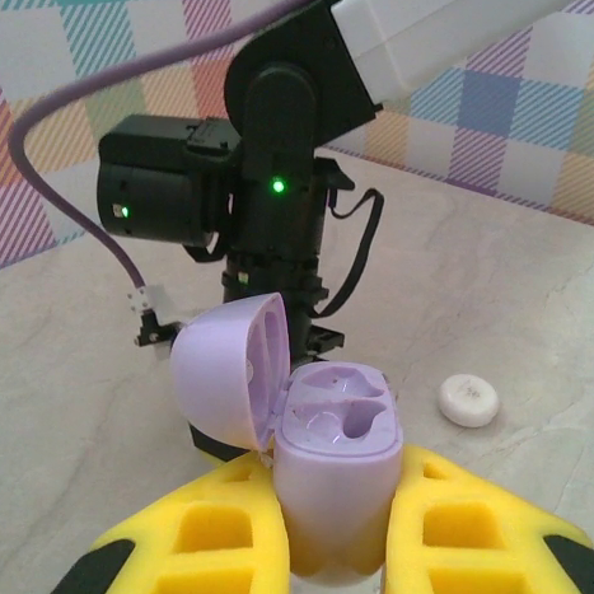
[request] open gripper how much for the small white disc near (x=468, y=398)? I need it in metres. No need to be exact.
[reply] About 0.05 metres.
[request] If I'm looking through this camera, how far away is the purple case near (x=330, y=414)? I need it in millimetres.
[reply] About 79 millimetres.
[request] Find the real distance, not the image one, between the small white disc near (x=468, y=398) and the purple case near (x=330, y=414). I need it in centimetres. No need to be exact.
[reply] About 35 centimetres.
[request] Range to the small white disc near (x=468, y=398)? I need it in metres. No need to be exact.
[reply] About 0.40 metres.
